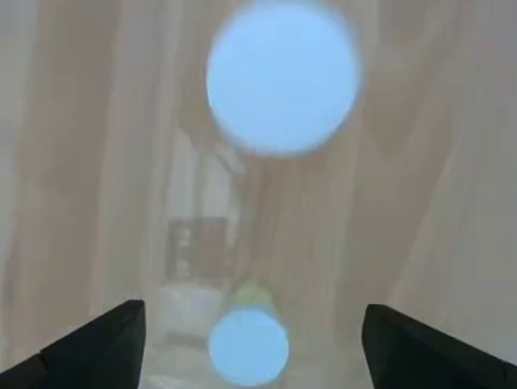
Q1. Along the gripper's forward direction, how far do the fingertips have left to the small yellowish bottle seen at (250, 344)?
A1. The small yellowish bottle seen at (250, 344): 0.028 metres.

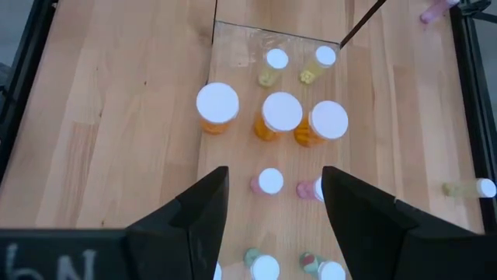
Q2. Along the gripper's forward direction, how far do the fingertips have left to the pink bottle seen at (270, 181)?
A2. The pink bottle seen at (270, 181): 0.135 metres.

